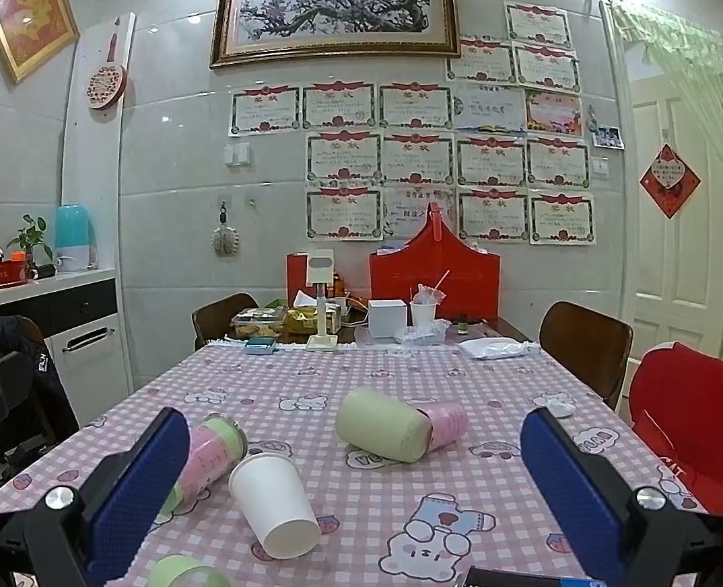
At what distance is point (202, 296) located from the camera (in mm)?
1556

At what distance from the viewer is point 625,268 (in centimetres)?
143.4

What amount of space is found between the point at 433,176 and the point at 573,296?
28.00 inches

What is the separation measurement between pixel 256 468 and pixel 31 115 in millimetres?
1822

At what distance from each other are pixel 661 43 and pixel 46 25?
9.027 ft

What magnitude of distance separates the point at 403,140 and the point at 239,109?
642mm

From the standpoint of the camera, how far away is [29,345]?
0.901m

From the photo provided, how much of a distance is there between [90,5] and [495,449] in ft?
8.085

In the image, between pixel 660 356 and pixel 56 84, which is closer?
pixel 660 356

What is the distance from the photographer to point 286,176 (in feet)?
4.833

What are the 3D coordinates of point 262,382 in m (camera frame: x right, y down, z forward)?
(-0.187, 0.168, 0.761)

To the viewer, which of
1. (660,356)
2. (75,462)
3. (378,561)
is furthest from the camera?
(660,356)

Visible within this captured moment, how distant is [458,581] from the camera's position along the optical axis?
0.233 meters

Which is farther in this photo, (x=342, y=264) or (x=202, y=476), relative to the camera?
(x=342, y=264)

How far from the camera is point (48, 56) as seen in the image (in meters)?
1.228

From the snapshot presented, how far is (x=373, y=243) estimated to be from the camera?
148.6 cm

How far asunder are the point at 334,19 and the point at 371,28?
0.152 m

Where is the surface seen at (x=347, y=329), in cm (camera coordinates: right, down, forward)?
(-4.1, 10.1, 117.7)

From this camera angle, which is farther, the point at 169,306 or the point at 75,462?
the point at 169,306

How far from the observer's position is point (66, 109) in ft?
4.770

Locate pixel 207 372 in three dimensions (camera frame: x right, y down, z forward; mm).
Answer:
(-317, 163, 804)

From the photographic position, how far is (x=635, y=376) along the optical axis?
2.352 ft

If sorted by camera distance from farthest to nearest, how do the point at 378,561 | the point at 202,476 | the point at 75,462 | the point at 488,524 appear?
the point at 75,462
the point at 202,476
the point at 488,524
the point at 378,561
